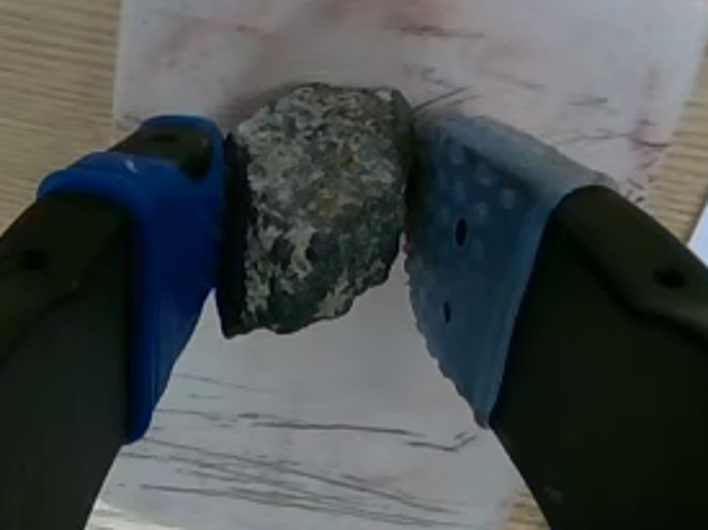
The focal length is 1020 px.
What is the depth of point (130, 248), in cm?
11.1
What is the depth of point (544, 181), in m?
0.11
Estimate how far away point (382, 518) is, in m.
0.14
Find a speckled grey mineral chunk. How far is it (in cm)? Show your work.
Pixel: (317, 163)
Edge pixels: (230, 207), (402, 220)
Size in pixels = √((402 − 230)² + (220 − 207)²) = 172 px
Actual size ≈ 2.1 cm
Depth = focal length × actual size / size in pixels = 1020 × 2.1 / 172 = 12.5 cm
